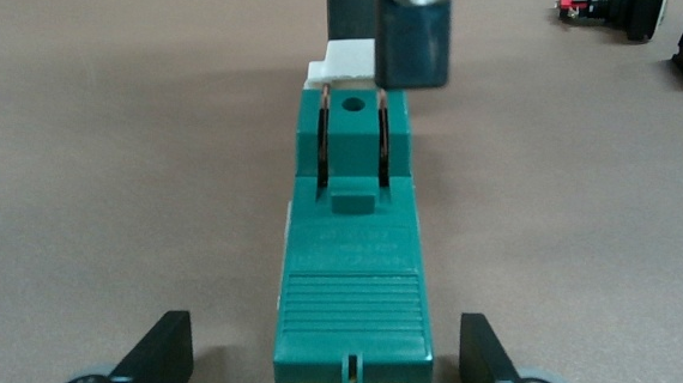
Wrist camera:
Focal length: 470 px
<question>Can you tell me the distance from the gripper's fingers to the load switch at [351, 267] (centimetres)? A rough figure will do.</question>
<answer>The gap is 4 centimetres.</answer>
